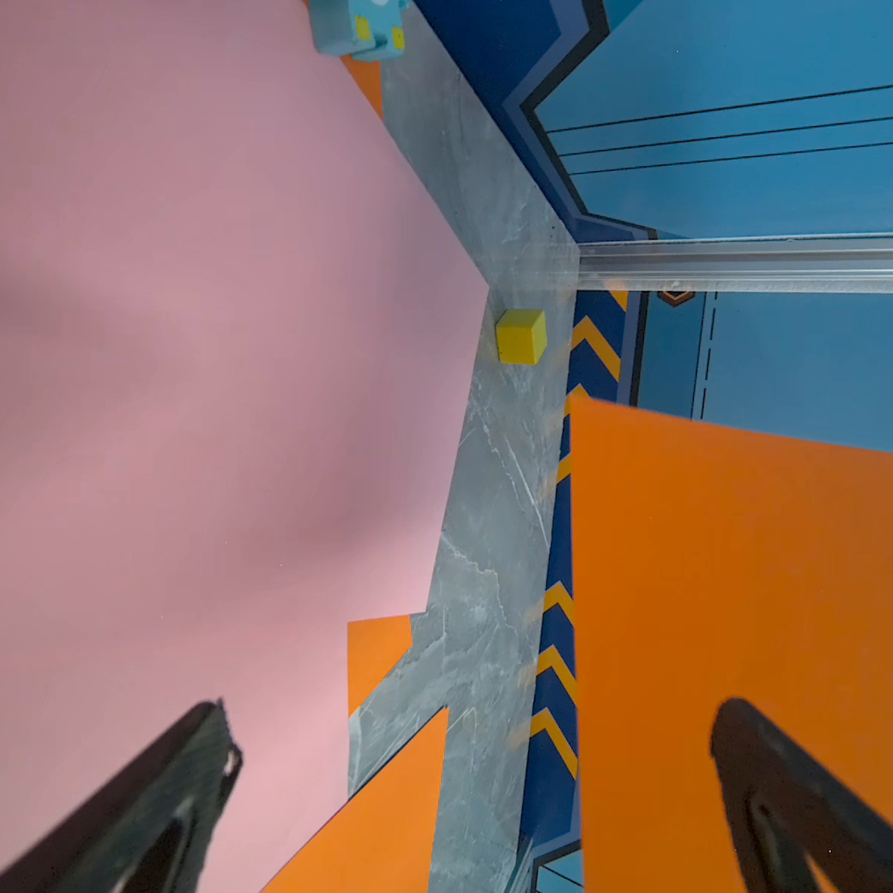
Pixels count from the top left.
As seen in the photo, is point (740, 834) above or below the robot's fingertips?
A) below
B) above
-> A
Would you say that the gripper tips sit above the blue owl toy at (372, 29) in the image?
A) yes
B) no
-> B
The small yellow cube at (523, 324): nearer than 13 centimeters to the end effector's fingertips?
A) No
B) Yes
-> A
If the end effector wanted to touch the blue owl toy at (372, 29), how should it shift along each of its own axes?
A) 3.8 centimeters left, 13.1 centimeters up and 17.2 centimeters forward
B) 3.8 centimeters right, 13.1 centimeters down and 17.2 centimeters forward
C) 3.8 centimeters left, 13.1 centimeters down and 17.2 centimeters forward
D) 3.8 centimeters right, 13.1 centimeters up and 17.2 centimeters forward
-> A
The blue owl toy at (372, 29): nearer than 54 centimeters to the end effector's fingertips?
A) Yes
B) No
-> A
